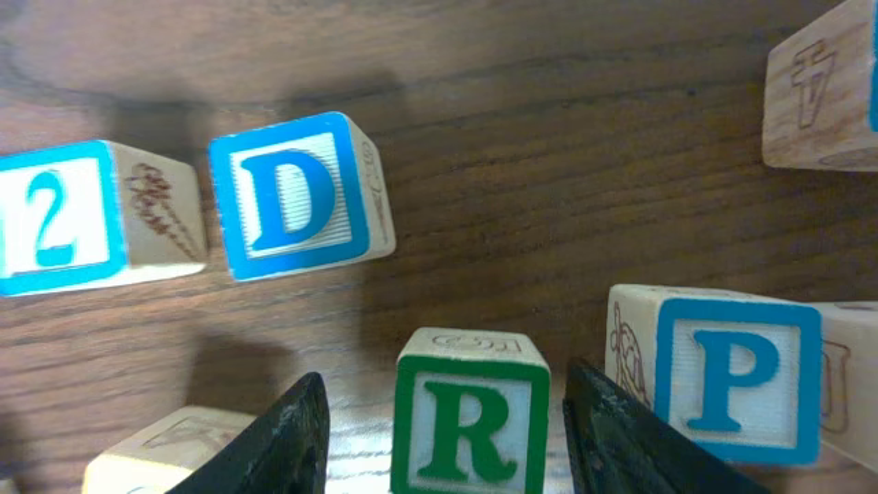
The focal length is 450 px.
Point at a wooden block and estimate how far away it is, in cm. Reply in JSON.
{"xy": [102, 227], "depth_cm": 9.3}
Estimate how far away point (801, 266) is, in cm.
11.1
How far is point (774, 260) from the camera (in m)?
0.11
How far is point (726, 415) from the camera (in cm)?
8.2
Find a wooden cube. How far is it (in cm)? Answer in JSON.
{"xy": [147, 464], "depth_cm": 9.2}
